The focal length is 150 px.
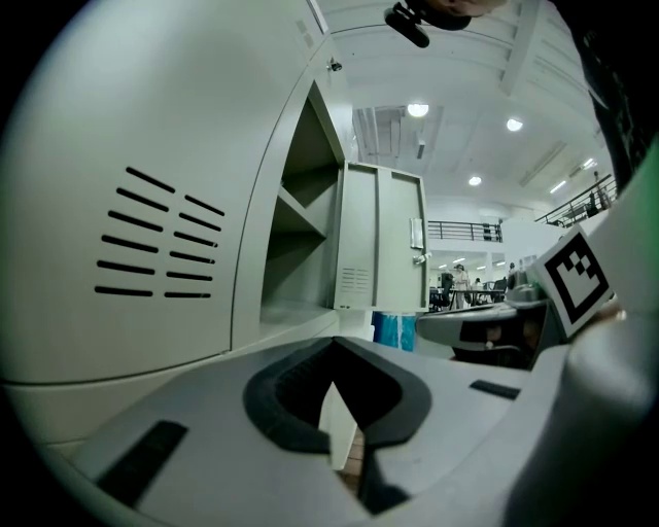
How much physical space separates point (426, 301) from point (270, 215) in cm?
41.1

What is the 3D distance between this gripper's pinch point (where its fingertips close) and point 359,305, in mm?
268

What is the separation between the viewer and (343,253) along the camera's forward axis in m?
0.384

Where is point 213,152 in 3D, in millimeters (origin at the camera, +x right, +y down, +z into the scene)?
(-76, -74, 74)

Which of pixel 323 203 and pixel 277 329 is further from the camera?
pixel 323 203

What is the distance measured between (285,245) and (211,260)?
1.308ft

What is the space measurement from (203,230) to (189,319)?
0.178 ft

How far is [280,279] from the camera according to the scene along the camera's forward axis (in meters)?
0.466

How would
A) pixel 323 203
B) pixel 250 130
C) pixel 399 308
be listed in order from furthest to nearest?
pixel 323 203
pixel 399 308
pixel 250 130

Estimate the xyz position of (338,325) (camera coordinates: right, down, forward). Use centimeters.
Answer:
(2.2, 15.6, 38.5)

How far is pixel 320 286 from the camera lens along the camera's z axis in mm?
418

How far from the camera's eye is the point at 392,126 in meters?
2.940

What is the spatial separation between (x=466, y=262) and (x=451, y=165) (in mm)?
3509

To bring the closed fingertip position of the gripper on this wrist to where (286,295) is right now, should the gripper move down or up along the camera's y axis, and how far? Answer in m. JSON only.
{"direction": "down", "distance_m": 0.039}

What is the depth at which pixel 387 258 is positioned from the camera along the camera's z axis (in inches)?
14.98

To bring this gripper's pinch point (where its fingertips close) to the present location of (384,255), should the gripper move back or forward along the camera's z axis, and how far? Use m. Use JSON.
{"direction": "forward", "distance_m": 0.270}

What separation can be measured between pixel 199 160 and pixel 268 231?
7.9 cm

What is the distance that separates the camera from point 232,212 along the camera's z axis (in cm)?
9.7

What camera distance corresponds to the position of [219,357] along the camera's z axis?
3.41 inches

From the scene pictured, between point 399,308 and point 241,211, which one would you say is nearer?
point 241,211

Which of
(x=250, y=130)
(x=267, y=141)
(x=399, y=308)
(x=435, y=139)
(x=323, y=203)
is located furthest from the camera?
(x=435, y=139)

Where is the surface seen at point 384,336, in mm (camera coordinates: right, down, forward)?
(522, 676, 1364)

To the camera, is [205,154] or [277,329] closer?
[205,154]

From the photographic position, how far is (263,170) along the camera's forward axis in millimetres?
121

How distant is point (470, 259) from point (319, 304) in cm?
683.3

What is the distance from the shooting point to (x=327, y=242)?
1.405 ft

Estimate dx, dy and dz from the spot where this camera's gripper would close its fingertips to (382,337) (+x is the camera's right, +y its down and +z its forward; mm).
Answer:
(495, 633, 1256)
